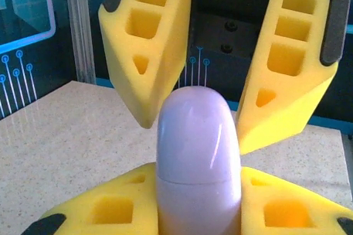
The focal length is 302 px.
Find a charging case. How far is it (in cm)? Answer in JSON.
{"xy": [196, 145], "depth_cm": 6.5}
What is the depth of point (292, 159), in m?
0.551
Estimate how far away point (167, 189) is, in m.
0.064
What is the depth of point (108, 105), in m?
0.725
